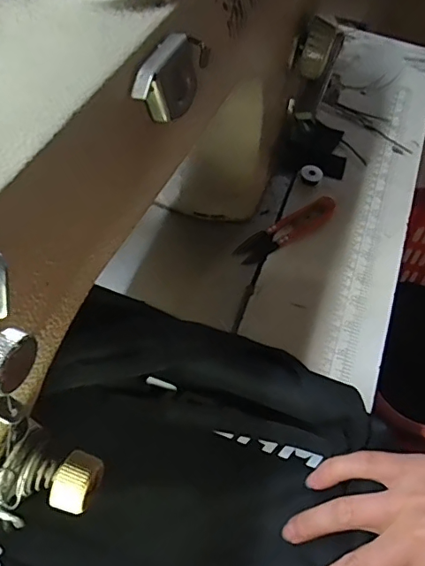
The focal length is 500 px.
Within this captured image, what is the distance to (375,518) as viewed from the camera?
0.847 ft

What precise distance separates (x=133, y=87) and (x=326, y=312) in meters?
0.267

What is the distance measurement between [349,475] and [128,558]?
0.136 meters

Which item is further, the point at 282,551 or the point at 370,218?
the point at 370,218

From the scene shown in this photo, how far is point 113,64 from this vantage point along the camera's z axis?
16.5 cm

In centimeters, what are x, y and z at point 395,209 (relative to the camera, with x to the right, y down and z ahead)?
(16.9, -6.8, 45.5)

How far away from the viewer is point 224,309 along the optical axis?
1.266 ft

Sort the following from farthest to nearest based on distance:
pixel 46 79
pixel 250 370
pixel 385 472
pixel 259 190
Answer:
pixel 259 190
pixel 250 370
pixel 385 472
pixel 46 79

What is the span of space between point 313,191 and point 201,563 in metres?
0.316

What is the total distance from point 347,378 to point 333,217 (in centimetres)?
15.1

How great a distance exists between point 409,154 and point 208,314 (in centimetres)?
27.5

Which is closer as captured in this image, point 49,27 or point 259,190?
point 49,27

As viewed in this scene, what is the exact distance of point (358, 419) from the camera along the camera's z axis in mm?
284

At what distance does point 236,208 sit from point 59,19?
26.3cm

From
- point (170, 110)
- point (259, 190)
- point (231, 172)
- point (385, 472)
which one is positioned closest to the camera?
point (170, 110)

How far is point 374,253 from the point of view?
42.6cm

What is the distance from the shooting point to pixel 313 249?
1.398ft

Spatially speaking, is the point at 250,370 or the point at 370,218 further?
the point at 370,218

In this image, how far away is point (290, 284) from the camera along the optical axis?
407 mm

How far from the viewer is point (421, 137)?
0.505 m

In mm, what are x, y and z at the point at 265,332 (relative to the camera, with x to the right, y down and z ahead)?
(40, 37, 376)

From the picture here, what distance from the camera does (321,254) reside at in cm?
42.5

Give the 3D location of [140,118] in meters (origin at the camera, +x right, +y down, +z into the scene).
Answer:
(-0.026, -0.059, 0.183)
